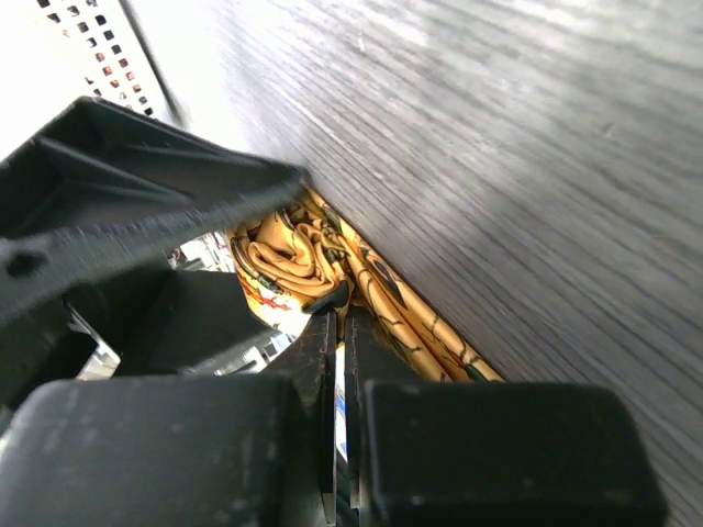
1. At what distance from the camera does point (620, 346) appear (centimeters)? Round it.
6 centimeters
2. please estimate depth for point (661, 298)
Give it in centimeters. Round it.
5 centimeters
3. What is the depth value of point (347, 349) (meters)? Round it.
0.10 meters
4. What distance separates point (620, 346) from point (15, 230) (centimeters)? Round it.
16 centimeters
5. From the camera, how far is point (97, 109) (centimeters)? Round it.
15 centimeters
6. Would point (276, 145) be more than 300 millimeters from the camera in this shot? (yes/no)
No
